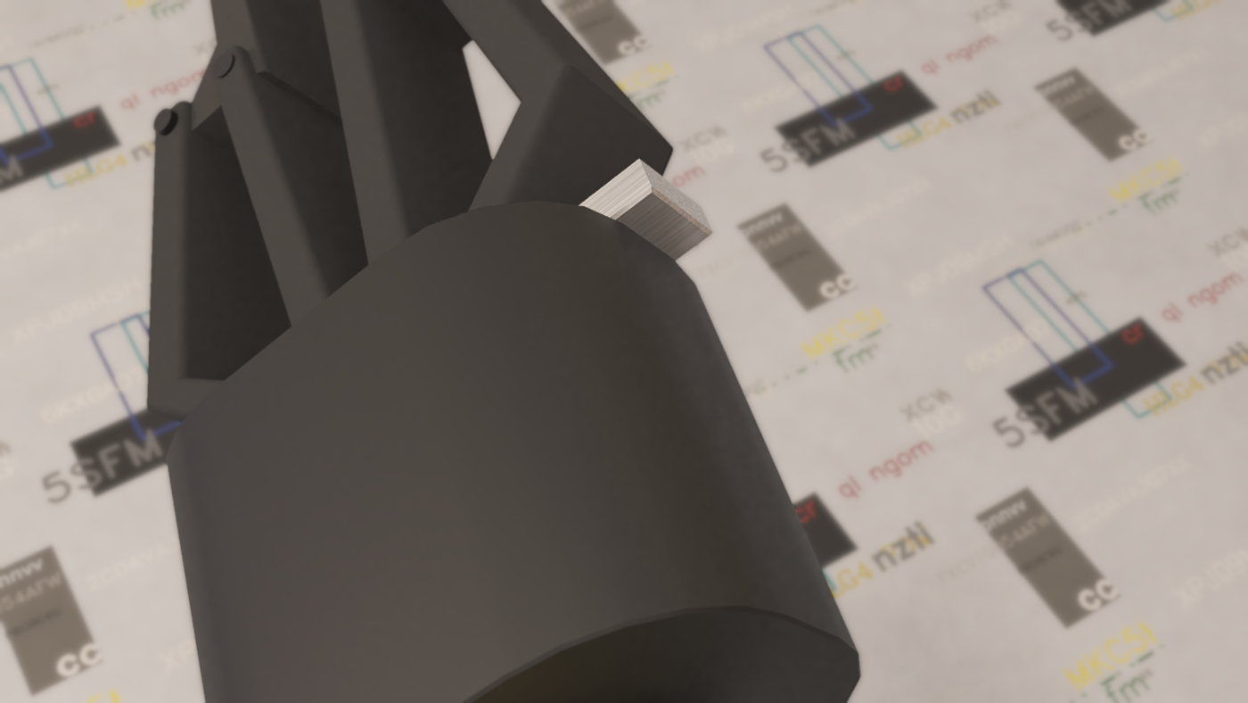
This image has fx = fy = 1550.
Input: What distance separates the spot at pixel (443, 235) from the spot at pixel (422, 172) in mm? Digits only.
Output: 40
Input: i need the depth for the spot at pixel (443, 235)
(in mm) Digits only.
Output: 189
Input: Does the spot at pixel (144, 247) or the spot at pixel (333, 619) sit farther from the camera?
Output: spot at pixel (144, 247)
